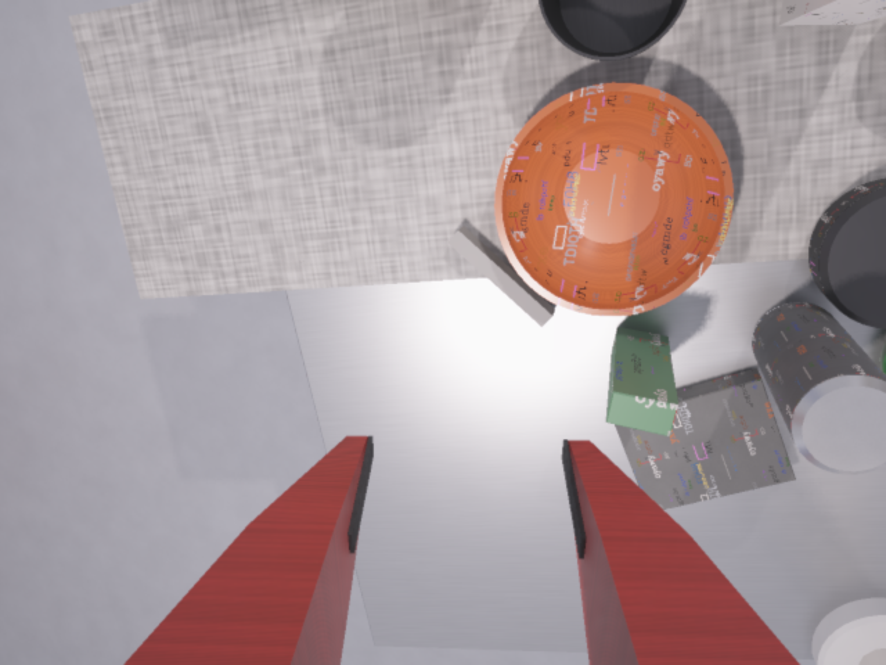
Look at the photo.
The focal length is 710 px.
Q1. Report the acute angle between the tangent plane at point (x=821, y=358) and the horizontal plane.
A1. Approximately 90 degrees.

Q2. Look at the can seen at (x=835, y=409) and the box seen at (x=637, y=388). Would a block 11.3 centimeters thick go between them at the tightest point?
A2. No.

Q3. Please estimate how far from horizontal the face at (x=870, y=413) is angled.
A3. Approximately 0 degrees.

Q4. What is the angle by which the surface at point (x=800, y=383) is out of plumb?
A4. Approximately 0 degrees.

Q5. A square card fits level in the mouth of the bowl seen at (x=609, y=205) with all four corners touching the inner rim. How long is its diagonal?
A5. Approximately 13.0 centimeters.

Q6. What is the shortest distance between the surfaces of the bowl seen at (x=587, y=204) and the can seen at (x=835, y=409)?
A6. Approximately 5.6 centimeters.

